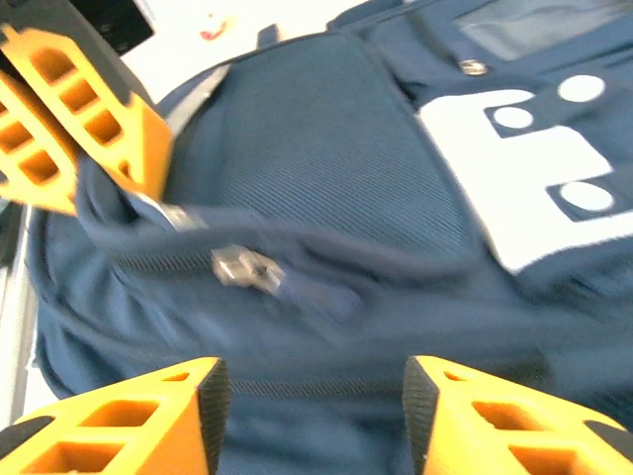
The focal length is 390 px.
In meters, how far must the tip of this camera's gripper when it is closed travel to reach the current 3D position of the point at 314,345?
0.039

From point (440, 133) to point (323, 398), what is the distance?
14.1 cm

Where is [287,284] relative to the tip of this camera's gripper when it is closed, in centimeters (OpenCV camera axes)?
(-1.0, -1.7, 3.7)

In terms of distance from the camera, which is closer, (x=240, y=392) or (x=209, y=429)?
(x=209, y=429)

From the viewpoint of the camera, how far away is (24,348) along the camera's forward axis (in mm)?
322

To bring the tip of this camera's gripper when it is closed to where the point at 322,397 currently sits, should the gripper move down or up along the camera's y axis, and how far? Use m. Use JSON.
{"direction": "down", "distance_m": 0.024}

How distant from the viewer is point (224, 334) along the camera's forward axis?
0.432 ft

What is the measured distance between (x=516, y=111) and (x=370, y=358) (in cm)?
15.2

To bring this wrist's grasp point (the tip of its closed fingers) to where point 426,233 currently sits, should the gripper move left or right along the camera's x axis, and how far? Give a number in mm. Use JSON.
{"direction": "right", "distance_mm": 44}

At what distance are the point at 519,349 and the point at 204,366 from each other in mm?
108

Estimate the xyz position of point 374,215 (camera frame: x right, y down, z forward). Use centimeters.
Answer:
(2.5, -0.8, 16.3)

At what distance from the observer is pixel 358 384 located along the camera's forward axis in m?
0.137

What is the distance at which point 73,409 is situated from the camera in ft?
0.217

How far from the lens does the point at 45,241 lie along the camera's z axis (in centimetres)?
14.8

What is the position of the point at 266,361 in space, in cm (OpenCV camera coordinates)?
(-1.6, 4.3, 13.1)

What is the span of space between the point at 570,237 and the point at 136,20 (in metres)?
0.203

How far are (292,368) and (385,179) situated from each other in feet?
0.296

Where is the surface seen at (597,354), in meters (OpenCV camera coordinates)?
(0.098, 0.041, 0.133)

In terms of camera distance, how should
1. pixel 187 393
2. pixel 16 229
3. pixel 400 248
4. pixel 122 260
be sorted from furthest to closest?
1. pixel 16 229
2. pixel 400 248
3. pixel 122 260
4. pixel 187 393

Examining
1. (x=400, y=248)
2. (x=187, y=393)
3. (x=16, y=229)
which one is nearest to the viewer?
(x=187, y=393)

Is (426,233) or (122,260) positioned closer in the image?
(122,260)

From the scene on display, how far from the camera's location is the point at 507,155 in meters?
0.183

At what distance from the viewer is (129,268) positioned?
123 mm

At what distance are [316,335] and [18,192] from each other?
0.112 m

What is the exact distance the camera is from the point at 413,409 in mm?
88

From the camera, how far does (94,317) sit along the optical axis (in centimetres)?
13.6

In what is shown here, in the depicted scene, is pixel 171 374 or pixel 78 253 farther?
pixel 78 253
